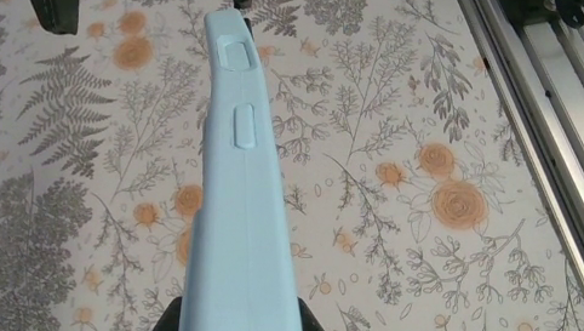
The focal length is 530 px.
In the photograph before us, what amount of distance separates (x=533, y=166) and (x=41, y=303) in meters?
0.403

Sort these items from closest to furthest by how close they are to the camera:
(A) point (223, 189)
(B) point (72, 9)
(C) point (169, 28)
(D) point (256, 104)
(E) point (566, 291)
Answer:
1. (A) point (223, 189)
2. (D) point (256, 104)
3. (B) point (72, 9)
4. (E) point (566, 291)
5. (C) point (169, 28)

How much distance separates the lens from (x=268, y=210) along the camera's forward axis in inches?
3.28

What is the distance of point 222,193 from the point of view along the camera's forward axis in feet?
0.282

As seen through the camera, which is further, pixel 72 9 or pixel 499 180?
pixel 499 180

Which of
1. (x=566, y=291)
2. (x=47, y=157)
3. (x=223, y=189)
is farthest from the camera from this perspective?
(x=47, y=157)

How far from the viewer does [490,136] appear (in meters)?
0.444

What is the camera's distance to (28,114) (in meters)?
0.482

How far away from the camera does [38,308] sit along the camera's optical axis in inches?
15.85

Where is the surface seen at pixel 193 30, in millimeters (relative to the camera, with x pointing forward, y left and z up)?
(512, 99, 135)

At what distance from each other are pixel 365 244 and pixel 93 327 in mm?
218

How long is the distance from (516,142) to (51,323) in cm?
39.6

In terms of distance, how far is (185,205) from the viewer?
433 millimetres

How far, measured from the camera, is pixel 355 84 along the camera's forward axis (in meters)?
0.473

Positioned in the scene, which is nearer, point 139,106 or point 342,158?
point 342,158

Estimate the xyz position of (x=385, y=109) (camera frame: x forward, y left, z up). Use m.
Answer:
(0.461, -0.079, 0.048)

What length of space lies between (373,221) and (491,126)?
0.418 feet

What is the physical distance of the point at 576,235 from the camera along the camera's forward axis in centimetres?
40.7

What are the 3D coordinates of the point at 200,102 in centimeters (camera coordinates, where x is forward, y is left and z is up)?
(47.6, 8.5, 5.8)

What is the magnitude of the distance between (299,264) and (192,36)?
0.819ft

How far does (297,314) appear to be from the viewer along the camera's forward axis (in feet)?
0.233

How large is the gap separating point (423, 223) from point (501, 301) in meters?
0.073
